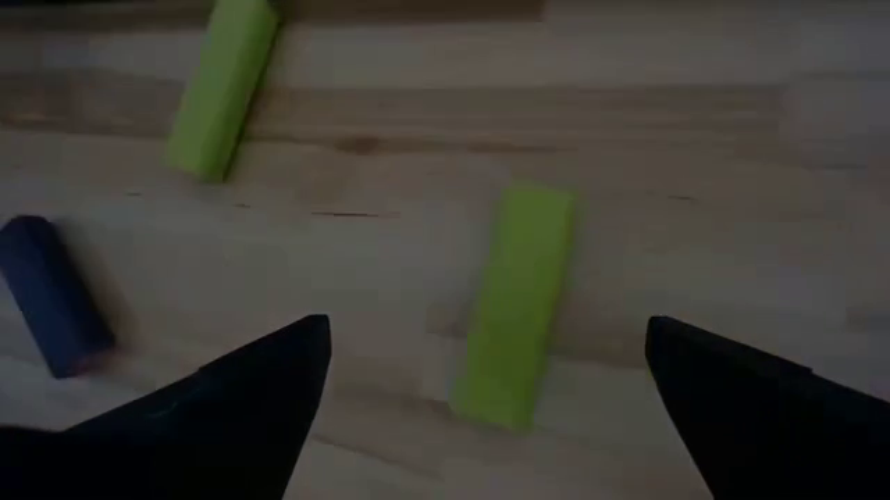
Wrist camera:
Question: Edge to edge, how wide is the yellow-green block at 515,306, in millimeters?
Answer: Approx. 25 mm.

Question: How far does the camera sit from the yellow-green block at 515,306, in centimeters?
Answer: Approx. 14.0 cm.

